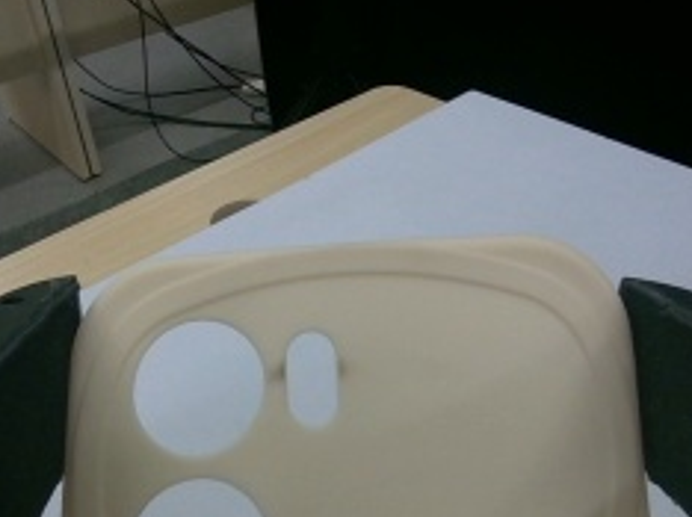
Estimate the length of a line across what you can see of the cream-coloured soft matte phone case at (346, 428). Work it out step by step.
True size ~ 7.2 cm
Endpoints: (72, 428), (637, 428)
Size in the image = 637 - 72 = 565 px
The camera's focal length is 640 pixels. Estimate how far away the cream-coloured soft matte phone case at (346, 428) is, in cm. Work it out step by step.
Distance from the camera = focal length * true size / size in the image = 640 * 7.2 / 565 = 8.2 cm
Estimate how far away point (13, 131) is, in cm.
201.8
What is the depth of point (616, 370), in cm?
8.2
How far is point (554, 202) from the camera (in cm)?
43.4
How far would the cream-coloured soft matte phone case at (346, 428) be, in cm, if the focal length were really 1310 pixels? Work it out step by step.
Distance from the camera = focal length * true size / size in the image = 1310 * 7.2 / 565 = 16.7 cm
